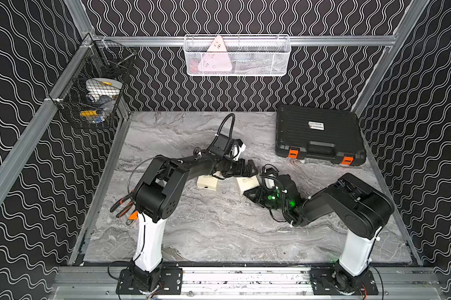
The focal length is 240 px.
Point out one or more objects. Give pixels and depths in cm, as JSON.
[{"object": "cream drawer jewelry box", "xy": [204, 181], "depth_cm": 95.5}, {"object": "black wire corner basket", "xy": [90, 95], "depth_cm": 84.5}, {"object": "aluminium front rail", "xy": [403, 283], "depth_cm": 77.3}, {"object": "pink triangular card", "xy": [217, 59], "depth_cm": 87.8}, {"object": "black plastic tool case", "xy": [302, 133], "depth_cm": 106.5}]
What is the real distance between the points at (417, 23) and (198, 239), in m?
1.105
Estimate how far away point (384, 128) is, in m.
1.035
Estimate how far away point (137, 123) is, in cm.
119.4
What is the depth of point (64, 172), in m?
0.805
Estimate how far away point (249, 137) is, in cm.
112.9
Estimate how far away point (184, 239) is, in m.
0.851
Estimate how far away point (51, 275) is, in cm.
74.4
